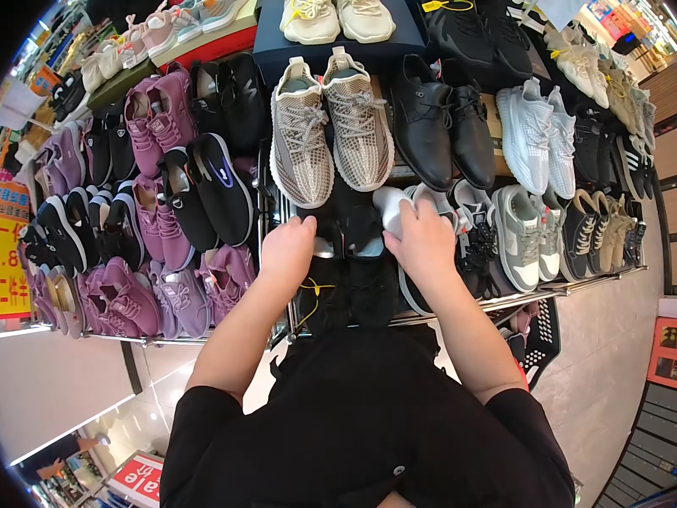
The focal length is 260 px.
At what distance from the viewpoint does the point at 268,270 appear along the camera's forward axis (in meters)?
0.371

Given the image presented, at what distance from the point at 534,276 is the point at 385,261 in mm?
392

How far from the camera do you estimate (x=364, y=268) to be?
18.50 inches

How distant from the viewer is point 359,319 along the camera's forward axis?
50.8 cm

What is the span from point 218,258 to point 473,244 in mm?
521

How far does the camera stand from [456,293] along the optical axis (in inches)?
13.87

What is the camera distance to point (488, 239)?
1.425 feet

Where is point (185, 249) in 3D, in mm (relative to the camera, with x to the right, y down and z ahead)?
(-367, -14, 542)

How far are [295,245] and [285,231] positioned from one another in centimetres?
3.0

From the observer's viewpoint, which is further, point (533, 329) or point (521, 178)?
point (533, 329)

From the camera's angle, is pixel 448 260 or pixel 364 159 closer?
pixel 448 260

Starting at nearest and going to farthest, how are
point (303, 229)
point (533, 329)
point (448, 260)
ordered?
1. point (448, 260)
2. point (303, 229)
3. point (533, 329)

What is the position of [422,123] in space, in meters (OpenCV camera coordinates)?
(0.149, -0.241, 0.417)

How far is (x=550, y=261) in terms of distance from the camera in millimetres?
497

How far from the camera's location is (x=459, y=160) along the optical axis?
437 mm

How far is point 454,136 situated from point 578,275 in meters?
0.557

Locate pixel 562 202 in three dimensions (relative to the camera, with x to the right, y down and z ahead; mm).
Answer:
(600, -151, 499)

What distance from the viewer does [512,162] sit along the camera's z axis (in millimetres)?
432

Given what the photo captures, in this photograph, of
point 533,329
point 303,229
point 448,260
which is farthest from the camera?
point 533,329

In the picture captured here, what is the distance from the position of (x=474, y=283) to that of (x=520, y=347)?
628 mm

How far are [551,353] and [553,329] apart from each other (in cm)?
12.0

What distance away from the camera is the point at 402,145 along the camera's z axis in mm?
446
